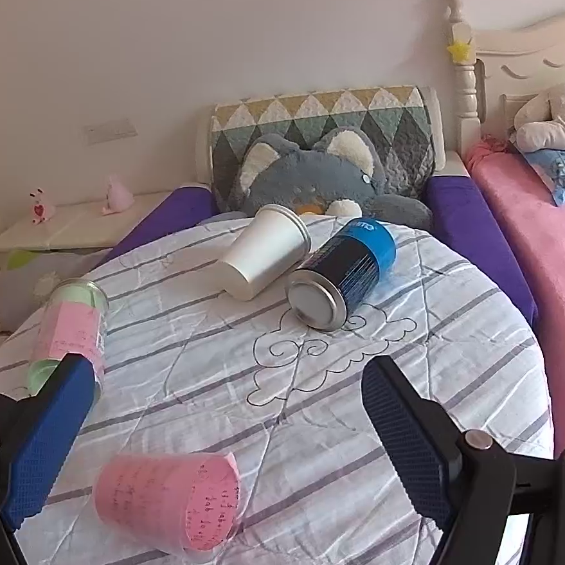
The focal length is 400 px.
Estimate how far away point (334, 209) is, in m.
0.946
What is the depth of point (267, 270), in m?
0.405
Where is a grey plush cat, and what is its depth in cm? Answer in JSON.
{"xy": [338, 176], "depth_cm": 97.1}
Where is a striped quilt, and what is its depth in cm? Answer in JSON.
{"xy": [328, 553], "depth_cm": 17.2}
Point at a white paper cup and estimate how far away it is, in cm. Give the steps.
Pixel: (274, 243)
Endpoints: (231, 295), (296, 215)
Size in the image = √((296 - 231)² + (295 - 215)²) = 103 px
Actual size ≈ 11.0 cm
Distance from the camera = focal length · actual size / size in the image = 400 · 11.0 / 103 = 42.7 cm
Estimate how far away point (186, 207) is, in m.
1.122
